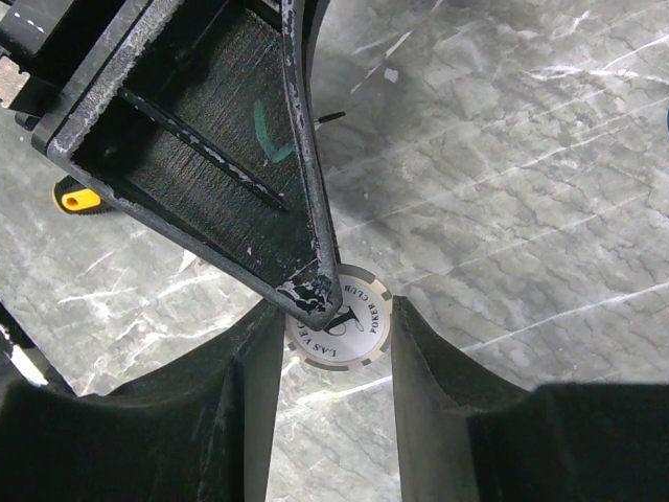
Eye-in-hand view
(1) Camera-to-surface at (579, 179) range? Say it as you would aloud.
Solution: two hundred six millimetres
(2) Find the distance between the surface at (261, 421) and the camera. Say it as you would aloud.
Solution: one hundred six millimetres
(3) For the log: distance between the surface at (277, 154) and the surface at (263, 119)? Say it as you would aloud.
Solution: ten millimetres
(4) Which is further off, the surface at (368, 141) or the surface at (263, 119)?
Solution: the surface at (368, 141)
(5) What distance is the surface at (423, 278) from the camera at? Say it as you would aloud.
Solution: two hundred twenty-five millimetres
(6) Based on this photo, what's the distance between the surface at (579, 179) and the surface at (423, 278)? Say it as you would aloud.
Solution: eighty-seven millimetres
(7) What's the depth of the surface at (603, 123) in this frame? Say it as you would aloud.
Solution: two hundred two millimetres
